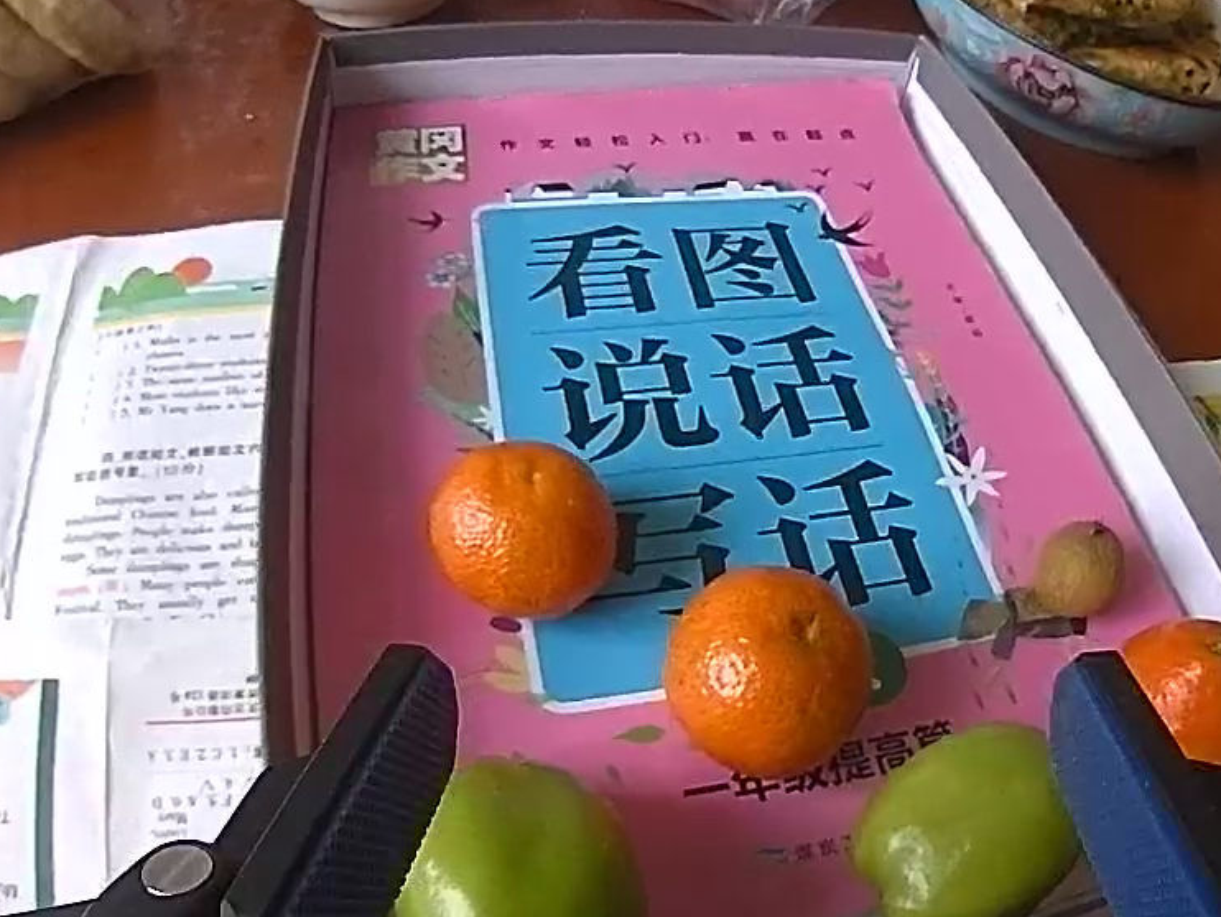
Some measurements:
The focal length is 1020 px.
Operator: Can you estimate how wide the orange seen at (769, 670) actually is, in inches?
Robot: Just about 1.6 inches.
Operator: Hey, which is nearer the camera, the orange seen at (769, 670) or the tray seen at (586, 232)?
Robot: The orange sits closer.
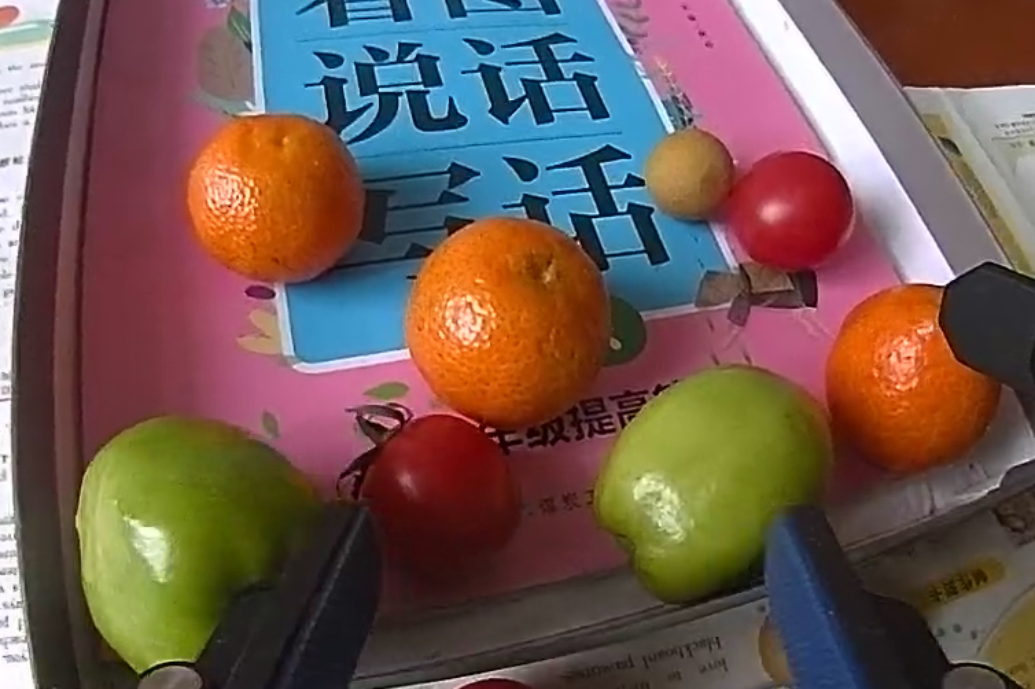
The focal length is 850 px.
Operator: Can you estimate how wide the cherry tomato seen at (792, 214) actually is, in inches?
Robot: Just about 1.3 inches.
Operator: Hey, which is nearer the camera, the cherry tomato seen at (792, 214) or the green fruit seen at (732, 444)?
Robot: The green fruit sits closer.
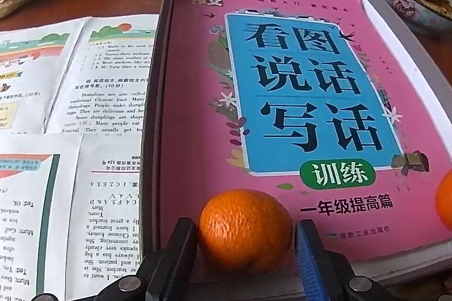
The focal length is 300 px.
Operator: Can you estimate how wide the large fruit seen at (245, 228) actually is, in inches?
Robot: Just about 1.4 inches.
